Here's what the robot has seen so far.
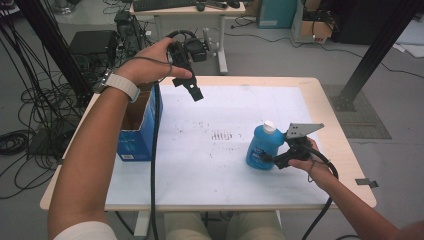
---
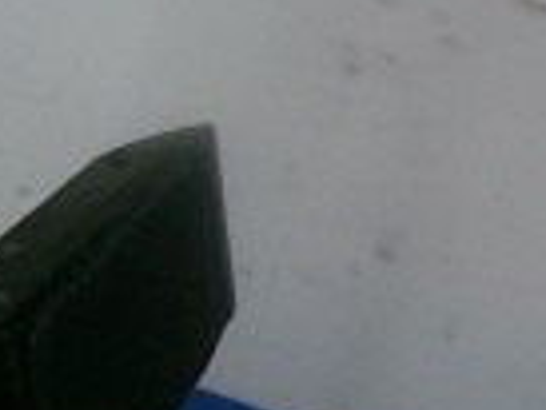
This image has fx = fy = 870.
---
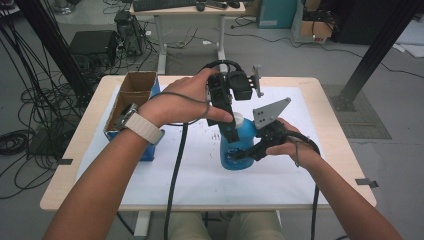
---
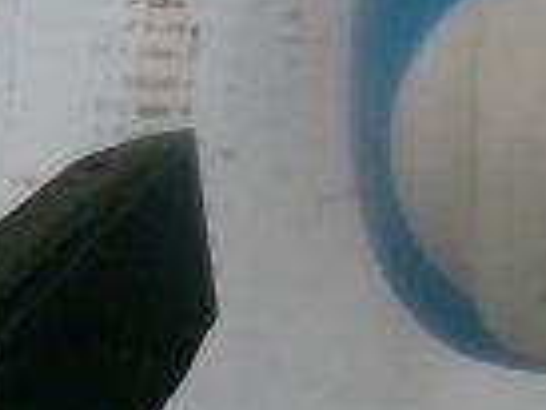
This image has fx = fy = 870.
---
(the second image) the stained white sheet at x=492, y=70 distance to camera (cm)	34
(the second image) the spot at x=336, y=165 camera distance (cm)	36
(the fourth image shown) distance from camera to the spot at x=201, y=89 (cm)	38
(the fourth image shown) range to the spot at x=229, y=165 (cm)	38
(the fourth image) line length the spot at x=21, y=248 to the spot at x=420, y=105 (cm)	4
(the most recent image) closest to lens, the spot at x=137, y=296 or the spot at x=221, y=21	spot at x=137, y=296
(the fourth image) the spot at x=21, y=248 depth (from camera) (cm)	8
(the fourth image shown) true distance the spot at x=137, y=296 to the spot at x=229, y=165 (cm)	29
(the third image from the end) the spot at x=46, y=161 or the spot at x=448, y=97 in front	spot at x=448, y=97
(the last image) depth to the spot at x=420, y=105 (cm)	8
